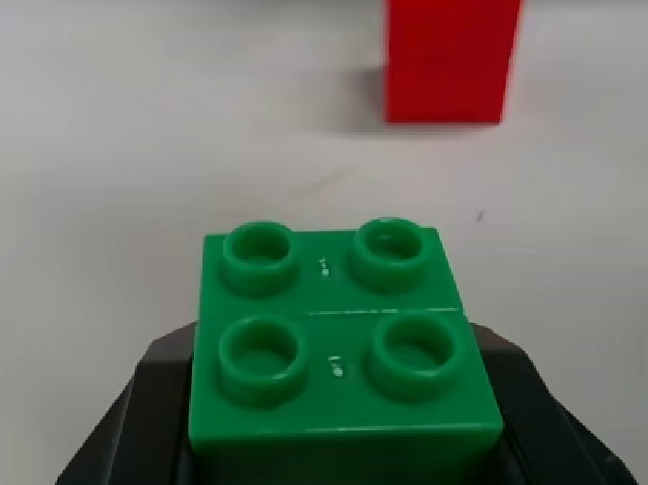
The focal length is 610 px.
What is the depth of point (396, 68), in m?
0.158
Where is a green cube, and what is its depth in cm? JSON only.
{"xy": [344, 404], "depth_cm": 6.5}
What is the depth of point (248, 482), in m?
0.068
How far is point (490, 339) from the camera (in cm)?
7.9
